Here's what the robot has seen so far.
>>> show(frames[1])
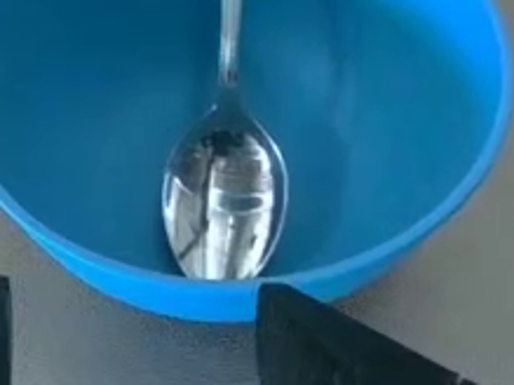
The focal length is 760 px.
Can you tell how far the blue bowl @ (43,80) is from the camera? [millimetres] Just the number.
240
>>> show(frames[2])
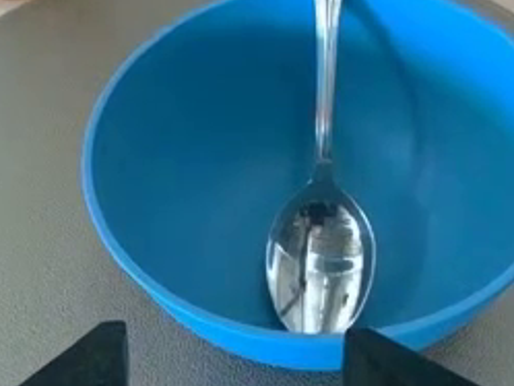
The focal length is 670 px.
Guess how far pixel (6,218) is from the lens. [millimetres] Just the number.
294
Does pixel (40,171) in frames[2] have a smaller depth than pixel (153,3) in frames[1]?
no
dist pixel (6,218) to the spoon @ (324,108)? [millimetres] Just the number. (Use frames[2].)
150
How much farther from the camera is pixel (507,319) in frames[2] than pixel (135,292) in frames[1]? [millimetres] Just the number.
63
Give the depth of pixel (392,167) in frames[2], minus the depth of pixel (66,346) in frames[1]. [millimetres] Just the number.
39
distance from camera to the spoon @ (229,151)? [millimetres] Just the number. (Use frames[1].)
247
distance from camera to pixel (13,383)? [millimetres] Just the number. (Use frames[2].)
246
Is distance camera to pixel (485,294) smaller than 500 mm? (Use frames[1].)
yes
